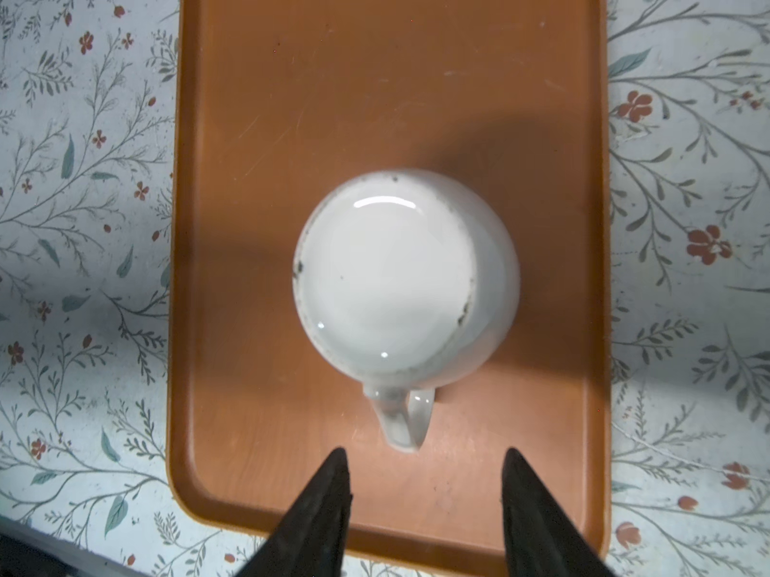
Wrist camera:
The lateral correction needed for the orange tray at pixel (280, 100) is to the left.
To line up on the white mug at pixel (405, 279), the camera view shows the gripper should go up.
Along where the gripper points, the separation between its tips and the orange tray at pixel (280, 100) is 184 millimeters.
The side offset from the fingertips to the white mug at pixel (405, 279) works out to 4 millimeters left.
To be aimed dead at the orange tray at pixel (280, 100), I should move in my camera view up.
